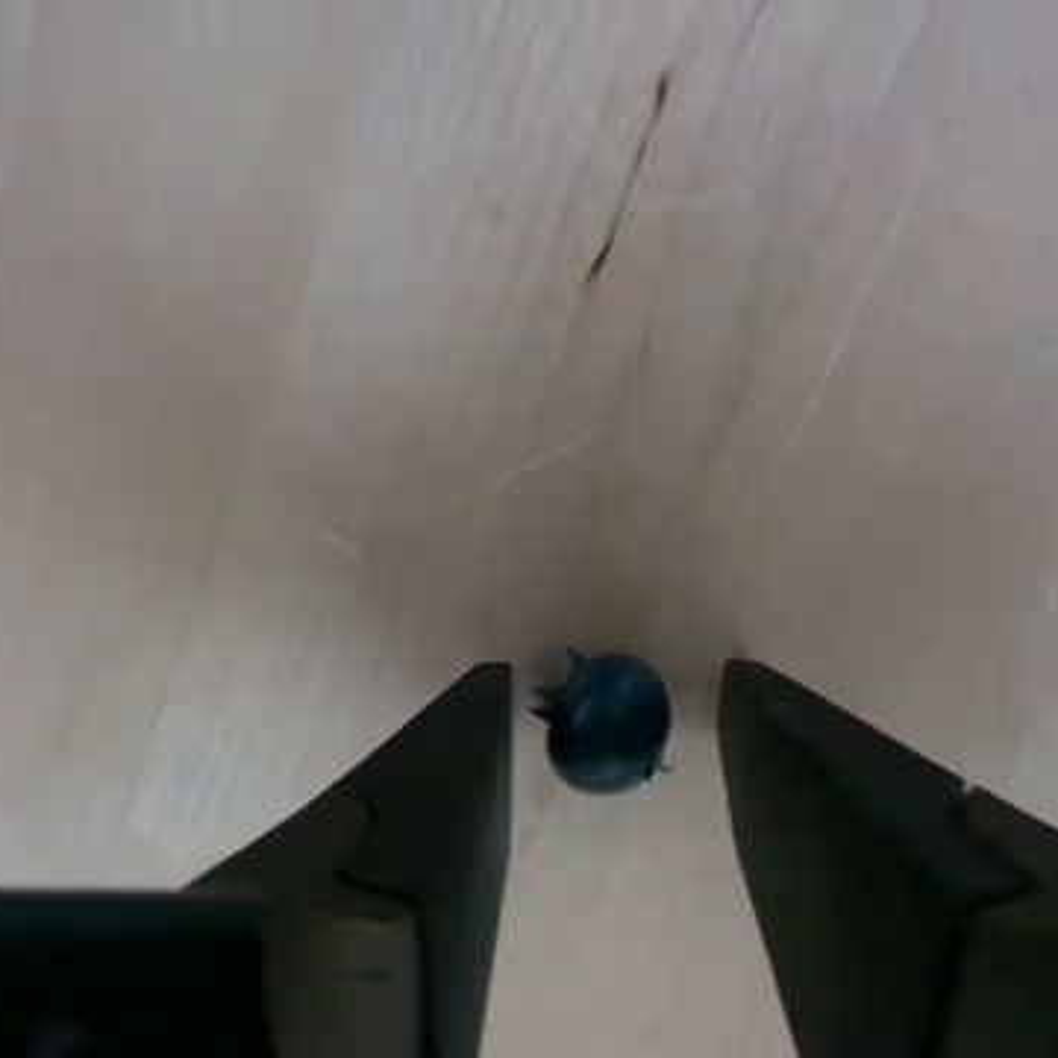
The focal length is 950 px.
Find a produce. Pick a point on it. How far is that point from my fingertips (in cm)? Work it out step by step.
Where the fingertips would meet: at (593, 704), depth ~ 11.0 cm
Produce: at (606, 724), depth ~ 10.1 cm
Ahead = object depth - fingertip depth = 10.1 - 11.0 = -0.9 cm
Right of the fingertips ~ 0.1 cm
Down from the fingertips ~ 0.1 cm
Distance = sqrt(ahead**2 + right**2 + down**2) = sqrt((-0.9)**2 + 0.1**2 + 0.1**2) = 0.9 cm
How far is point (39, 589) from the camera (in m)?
0.11
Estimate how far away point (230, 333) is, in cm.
10.3
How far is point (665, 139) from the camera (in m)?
0.10
